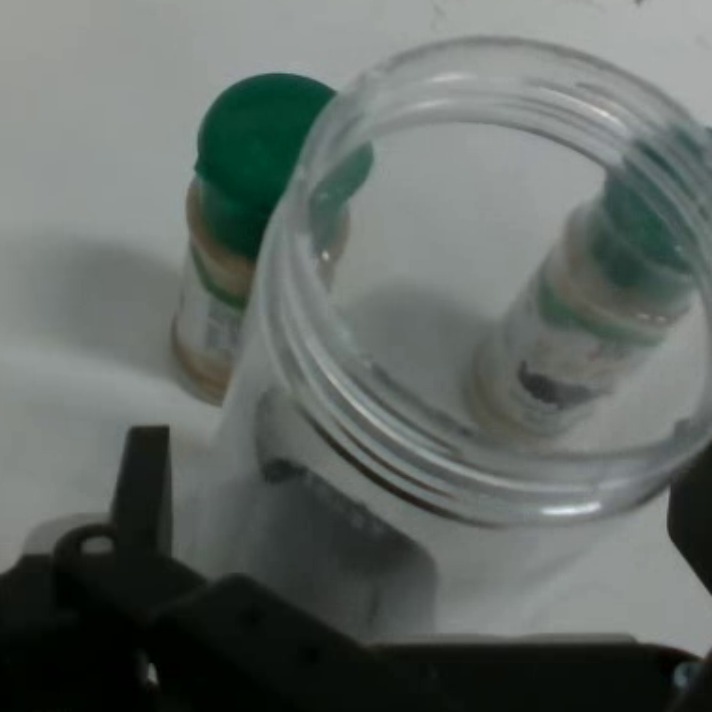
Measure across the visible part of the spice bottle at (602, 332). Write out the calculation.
True span ~ 3.3 cm
Opposite edges: (533, 277), (641, 363)
Span in the image = sqrt((641 - 533)**2 + (363 - 277)**2) = 138 px
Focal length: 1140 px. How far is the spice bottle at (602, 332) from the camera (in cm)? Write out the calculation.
Depth = focal length * true span / span in the image = 1140 * 3.3 / 138 = 27.3 cm
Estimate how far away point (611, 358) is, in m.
0.280
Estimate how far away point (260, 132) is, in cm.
24.1
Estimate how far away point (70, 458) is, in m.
0.309
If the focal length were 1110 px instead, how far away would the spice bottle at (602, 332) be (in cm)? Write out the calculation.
Depth = focal length * true span / span in the image = 1110 * 3.3 / 138 = 26.5 cm
